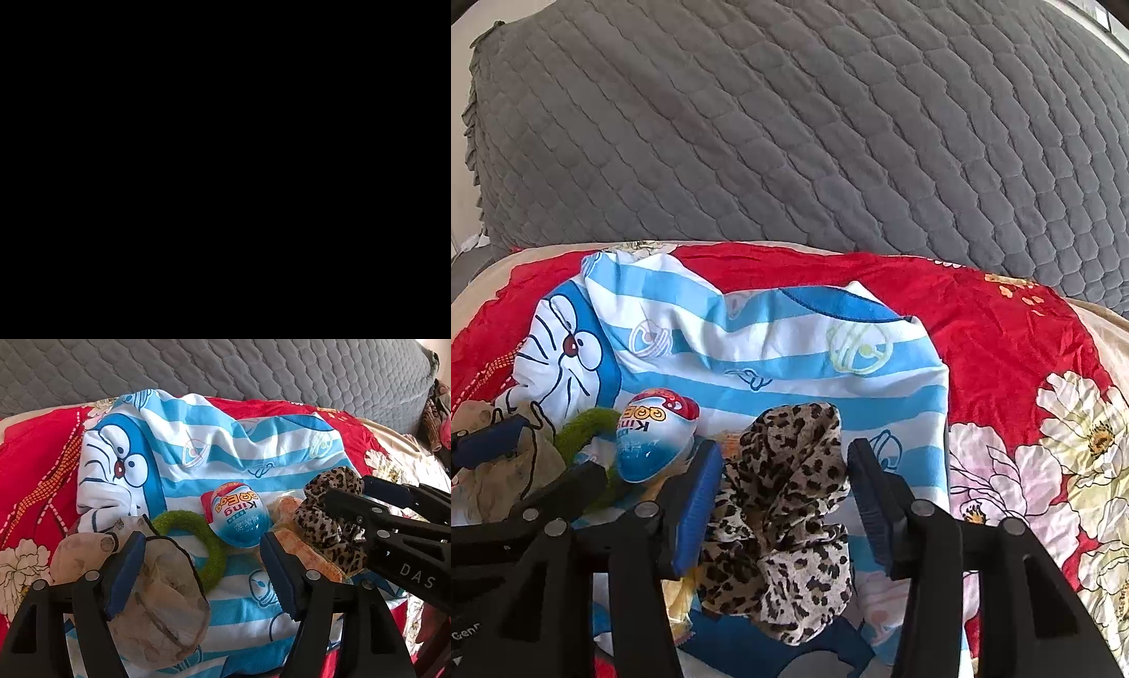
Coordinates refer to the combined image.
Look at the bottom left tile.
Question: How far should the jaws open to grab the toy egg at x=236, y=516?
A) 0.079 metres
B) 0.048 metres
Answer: B)

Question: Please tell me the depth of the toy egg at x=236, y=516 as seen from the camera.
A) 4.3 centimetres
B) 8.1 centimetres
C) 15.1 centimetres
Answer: C)

